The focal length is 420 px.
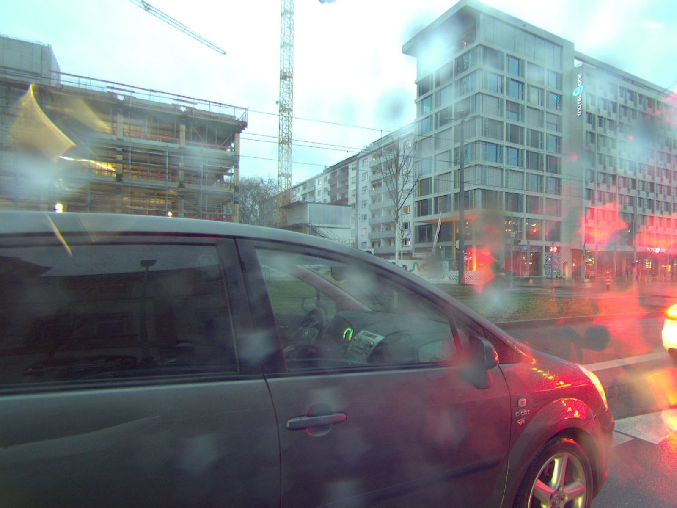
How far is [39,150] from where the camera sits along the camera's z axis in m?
36.9

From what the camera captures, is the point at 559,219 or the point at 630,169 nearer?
the point at 559,219

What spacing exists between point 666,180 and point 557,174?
28164 millimetres

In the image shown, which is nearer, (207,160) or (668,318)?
(668,318)

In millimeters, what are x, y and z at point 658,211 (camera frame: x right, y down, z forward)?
(57003, -7214, 70804)

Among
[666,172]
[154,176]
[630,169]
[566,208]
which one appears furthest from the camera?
[666,172]

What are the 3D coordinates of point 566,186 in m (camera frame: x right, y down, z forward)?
(35.26, -9.95, 62.34)

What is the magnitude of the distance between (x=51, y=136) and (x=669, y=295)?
43.4 metres

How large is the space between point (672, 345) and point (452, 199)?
181 ft

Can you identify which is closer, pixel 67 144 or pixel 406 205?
pixel 67 144

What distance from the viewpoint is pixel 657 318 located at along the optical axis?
5412mm

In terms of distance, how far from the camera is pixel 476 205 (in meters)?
54.1

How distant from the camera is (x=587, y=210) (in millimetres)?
62717

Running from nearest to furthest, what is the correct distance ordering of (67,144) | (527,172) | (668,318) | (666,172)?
(668,318) < (67,144) < (527,172) < (666,172)

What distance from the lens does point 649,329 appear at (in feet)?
18.3

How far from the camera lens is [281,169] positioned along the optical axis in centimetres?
6792

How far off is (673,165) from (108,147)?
90169 mm

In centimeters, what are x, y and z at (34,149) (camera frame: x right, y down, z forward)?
(-2535, -840, 3671)

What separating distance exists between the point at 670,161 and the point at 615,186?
18.7 m

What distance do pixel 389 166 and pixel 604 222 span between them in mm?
65832

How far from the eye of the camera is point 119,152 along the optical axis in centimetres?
4050

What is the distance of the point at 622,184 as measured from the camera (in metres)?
65.7

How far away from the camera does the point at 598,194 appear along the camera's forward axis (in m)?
63.4
